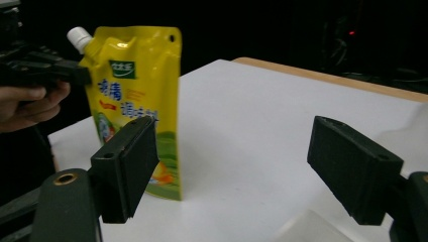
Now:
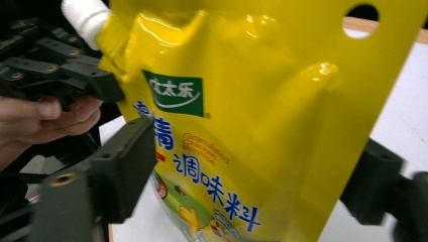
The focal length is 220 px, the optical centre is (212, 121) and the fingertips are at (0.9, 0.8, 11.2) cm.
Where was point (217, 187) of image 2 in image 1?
[141, 111]
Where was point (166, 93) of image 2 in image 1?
[119, 68]
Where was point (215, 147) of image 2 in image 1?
[140, 92]
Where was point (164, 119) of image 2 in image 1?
[117, 82]
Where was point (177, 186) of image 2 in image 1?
[121, 126]
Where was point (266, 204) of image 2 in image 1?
[161, 106]
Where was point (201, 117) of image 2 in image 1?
[134, 79]
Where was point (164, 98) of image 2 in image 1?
[118, 71]
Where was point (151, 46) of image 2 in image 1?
[114, 49]
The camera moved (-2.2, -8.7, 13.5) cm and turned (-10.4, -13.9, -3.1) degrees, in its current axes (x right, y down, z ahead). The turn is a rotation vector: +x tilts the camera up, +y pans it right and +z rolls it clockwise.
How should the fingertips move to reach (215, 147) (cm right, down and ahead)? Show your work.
Match in image 1: (140, 92)
Lens distortion: small
Corrected for the turn = (140, 92) rotated by (10.4, 13.9, 3.1) degrees = (197, 50)
Parallax in y = 50 - 147 = -97 px
Pixels from centre = 50 - 121 = -71 px
Depth = (focal length * move down - pixels from centre * move ahead) / parallax = (220 * (-8.7) - (-71) * 13.5) / (-97) = (-1914 - (-958.5)) / (-97) = -955.5 / (-97) = 9.9 cm
Right of the camera = (x - centre x) * depth / focal length = (215 - 212) * 9.9 / 220 = 0.1 cm
Down from the camera = (y - centre y) * depth / focal length = (147 - 121) * 9.9 / 220 = 1.2 cm
From the fingertips = (right, down, depth) - fingertips = (0.1, 1.2, 9.9) - (0.9, 0.8, 11.2) = (-0.8, 0.4, -1.3) cm
Between the fingers? yes
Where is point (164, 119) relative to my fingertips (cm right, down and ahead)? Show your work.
Match in image 1: (117, 82)
Lens distortion: small
Corrected for the turn = (117, 82) rotated by (10.4, 13.9, 3.1) degrees = (176, 40)
Parallax in y = 40 - 119 = -79 px
Pixels from centre = 40 - 121 = -81 px
Depth = (focal length * move down - pixels from centre * move ahead) / parallax = (220 * (-8.7) - (-81) * 13.5) / (-79) = (-1914 - (-1093.5)) / (-79) = -820.5 / (-79) = 10.4 cm
Right of the camera = (x - centre x) * depth / focal length = (164 - 212) * 10.4 / 220 = -2.3 cm
Down from the camera = (y - centre y) * depth / focal length = (119 - 121) * 10.4 / 220 = -0.1 cm
From the fingertips = (right, down, depth) - fingertips = (-2.3, -0.1, 10.4) - (0.9, 0.8, 11.2) = (-3.2, -0.9, -0.8) cm
Between the fingers? maybe
